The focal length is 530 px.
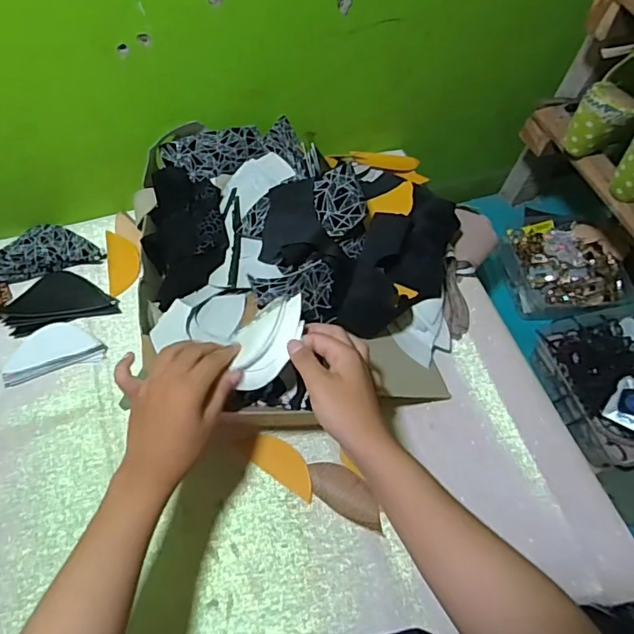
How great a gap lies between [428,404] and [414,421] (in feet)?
0.09

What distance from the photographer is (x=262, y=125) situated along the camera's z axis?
2.225 ft

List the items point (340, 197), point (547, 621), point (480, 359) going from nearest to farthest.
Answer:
1. point (547, 621)
2. point (340, 197)
3. point (480, 359)

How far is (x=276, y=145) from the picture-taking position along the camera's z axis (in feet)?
2.21

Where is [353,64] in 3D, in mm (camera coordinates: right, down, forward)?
(45, -323, 640)

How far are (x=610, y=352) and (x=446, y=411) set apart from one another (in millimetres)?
307

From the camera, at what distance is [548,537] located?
0.61 m

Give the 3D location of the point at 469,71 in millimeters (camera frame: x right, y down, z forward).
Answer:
(220, -363, 755)

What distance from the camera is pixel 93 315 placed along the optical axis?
67.0cm

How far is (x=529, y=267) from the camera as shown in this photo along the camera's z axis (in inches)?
33.41

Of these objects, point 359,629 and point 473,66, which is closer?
point 359,629

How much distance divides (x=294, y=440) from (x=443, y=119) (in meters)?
0.56

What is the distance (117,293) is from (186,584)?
1.161 ft

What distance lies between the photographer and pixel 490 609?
15.72 inches

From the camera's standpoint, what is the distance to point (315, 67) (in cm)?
62.8

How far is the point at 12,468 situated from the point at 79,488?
8.1 centimetres

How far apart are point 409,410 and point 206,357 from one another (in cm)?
28.8

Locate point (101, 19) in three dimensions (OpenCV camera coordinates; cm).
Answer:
(-22.0, -30.3, 48.2)

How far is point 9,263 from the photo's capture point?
26.02 inches

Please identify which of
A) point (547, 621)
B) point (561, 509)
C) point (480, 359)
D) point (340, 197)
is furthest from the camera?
point (480, 359)

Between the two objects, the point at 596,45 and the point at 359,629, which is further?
the point at 596,45

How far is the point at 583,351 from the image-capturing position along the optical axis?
79.3cm

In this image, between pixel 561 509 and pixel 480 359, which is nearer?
pixel 561 509
